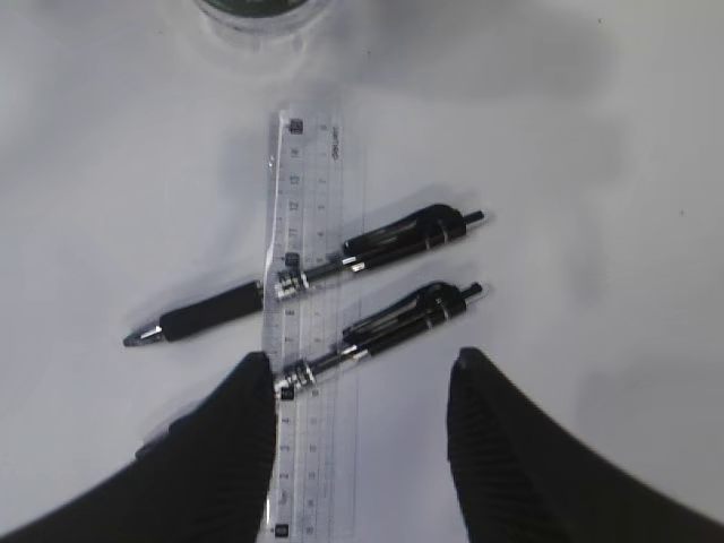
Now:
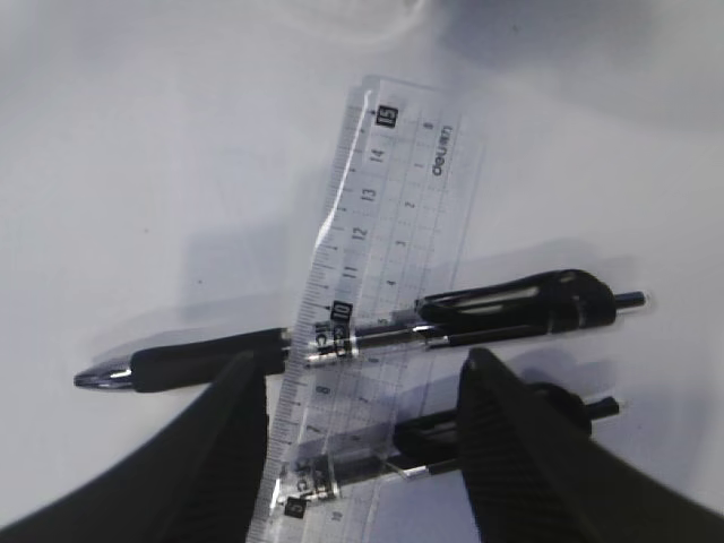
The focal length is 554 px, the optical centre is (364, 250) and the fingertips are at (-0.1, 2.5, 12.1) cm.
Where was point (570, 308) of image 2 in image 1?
[437, 228]
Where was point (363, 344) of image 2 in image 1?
[311, 279]
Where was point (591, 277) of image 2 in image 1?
[447, 207]
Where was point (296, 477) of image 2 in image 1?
[284, 374]
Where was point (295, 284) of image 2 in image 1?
[258, 248]
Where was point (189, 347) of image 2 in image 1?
[197, 305]
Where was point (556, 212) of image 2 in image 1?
[419, 169]
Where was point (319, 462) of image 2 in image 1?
[298, 363]
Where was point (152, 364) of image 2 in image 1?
[173, 319]
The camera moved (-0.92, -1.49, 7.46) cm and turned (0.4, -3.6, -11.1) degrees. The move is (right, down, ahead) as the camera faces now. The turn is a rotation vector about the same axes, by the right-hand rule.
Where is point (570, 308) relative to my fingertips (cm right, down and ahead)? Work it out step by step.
In image 1: (437, 228)
Lens distortion: small
Without the rotation = (437, 228) rotated by (-0.4, 3.6, 11.1) degrees = (475, 250)
Disparity in x = 475 - 570 = -95 px
Pixels from centre = 475 - 364 = 111 px
Depth = (focal length * move right - pixels from centre * move ahead) / disparity = (554 * (-0.92) - 111 * 7.46) / (-95) = (-509.68 - 828.06) / (-95) = -1337.74 / (-95) = 14.1 cm
Right of the camera = (x - centre x) * depth / focal length = (570 - 364) * 14.1 / 554 = 5.2 cm
Down from the camera = (y - centre y) * depth / focal length = (308 - 250) * 14.1 / 554 = 1.5 cm
Offset = (right, down, depth) - fingertips = (5.2, 1.5, 14.1) - (-0.1, 2.5, 12.1) = (5.3, -1.0, 2.0) cm
Would closing now pinch that exact spot? no
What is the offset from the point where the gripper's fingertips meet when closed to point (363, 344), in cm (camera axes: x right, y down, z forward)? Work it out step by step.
In image 1: (311, 279)
Lens distortion: small
Without the rotation = (311, 279) rotated by (-0.4, 3.6, 11.1) degrees = (341, 275)
Disparity in y = 275 - 344 = -69 px
Pixels from centre = 275 - 250 = 25 px
Depth = (focal length * move down - pixels from centre * move ahead) / disparity = (554 * (-1.49) - 25 * 7.46) / (-69) = (-825.46 - 186.5) / (-69) = -1011.96 / (-69) = 14.7 cm
Right of the camera = (x - centre x) * depth / focal length = (363 - 364) * 14.7 / 554 = 0.0 cm
Down from the camera = (y - centre y) * depth / focal length = (344 - 250) * 14.7 / 554 = 2.5 cm
Offset = (right, down, depth) - fingertips = (0.0, 2.5, 14.7) - (-0.1, 2.5, 12.1) = (0.1, 0.0, 2.6) cm
Would closing now pinch that exact spot? no
